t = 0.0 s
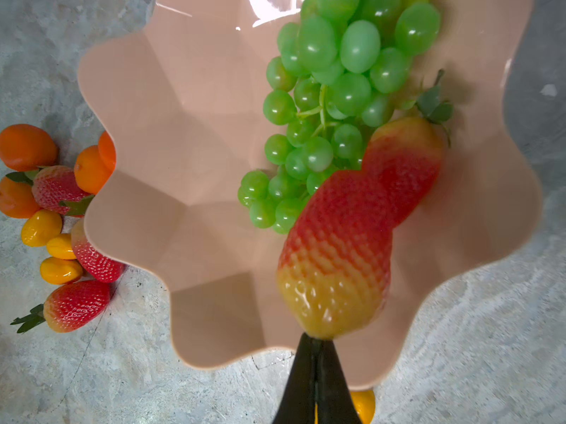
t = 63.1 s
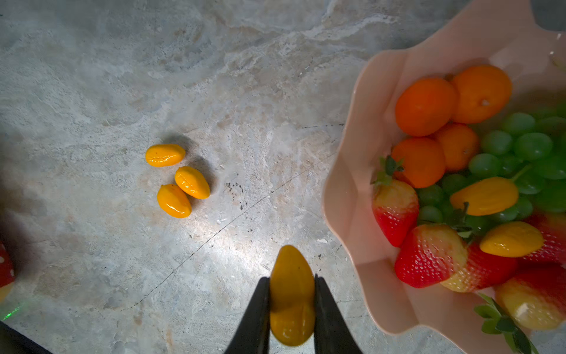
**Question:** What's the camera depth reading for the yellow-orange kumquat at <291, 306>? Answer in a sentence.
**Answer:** From where the picture was taken, the yellow-orange kumquat at <291, 306> is about 7.7 cm away.

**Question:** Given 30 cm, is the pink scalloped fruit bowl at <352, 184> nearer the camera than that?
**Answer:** yes

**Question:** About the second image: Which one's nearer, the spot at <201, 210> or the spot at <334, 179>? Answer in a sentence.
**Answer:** Measured from the camera, the closer of the spot at <201, 210> and the spot at <334, 179> is the spot at <334, 179>.

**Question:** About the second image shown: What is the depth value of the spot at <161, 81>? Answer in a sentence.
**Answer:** Relative to the camera, the spot at <161, 81> sits at a depth of 21.5 cm.

